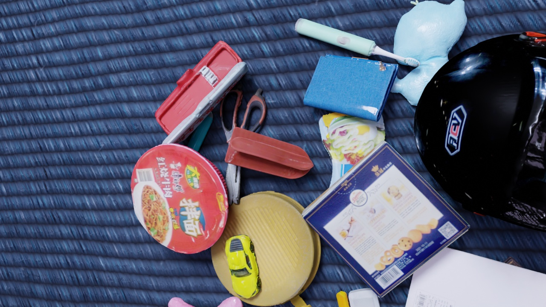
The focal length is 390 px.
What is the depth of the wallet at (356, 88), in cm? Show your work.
Edges: (312, 75), (389, 93)
True span ≈ 13.1 cm
Span in pixels = √((389 − 312)² + (93 − 75)²) = 79 px
Depth = focal length × true span / span in pixels = 390 × 13.1 / 79 = 64.7 cm
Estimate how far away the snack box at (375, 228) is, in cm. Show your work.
Edges: (343, 176), (426, 262)
True span ≈ 19.0 cm
Span in pixels = √((426 − 343)² + (262 − 176)²) = 120 px
Depth = focal length × true span / span in pixels = 390 × 19.0 / 120 = 61.8 cm
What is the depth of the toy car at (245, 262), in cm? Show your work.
Edges: (236, 235), (249, 298)
True span ≈ 10.7 cm
Span in pixels = √((249 − 236)² + (298 − 235)²) = 64 px
Depth = focal length × true span / span in pixels = 390 × 10.7 / 64 = 65.2 cm
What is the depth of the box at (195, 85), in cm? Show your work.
Edges: (239, 57), (162, 143)
True span ≈ 21.0 cm
Span in pixels = √((239 − 162)² + (143 − 57)²) = 115 px
Depth = focal length × true span / span in pixels = 390 × 21.0 / 115 = 71.2 cm
